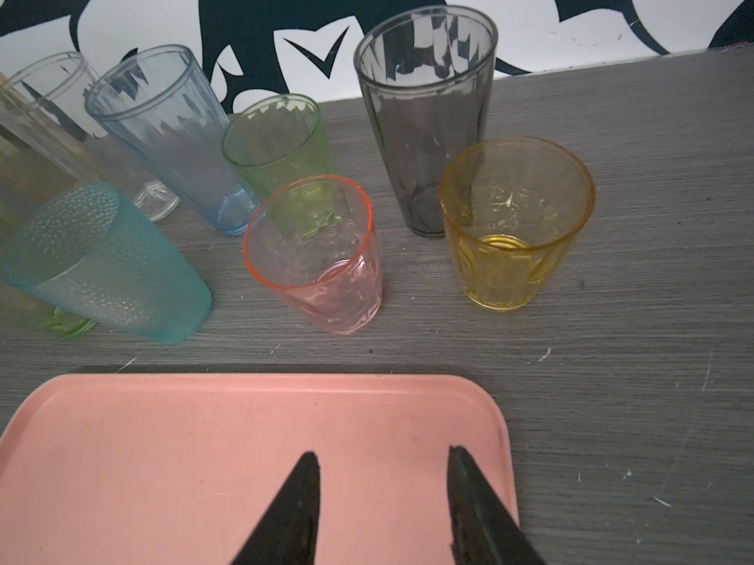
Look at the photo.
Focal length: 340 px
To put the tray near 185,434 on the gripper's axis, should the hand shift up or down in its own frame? down
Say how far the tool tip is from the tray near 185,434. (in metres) 0.221
